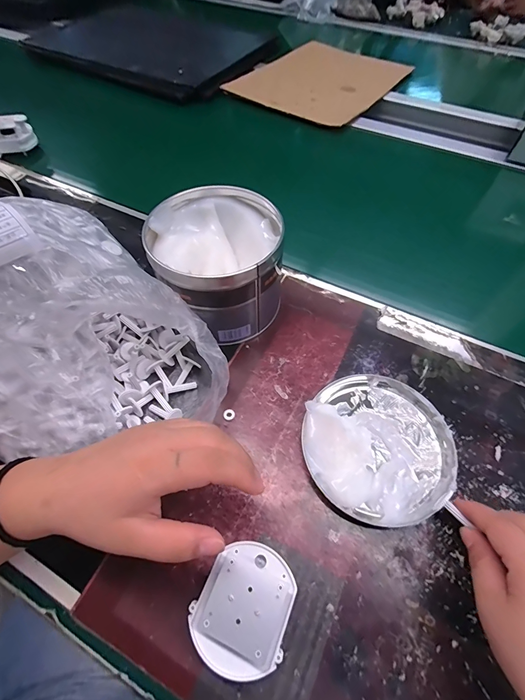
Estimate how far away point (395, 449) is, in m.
0.277
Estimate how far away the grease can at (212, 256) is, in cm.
34.9
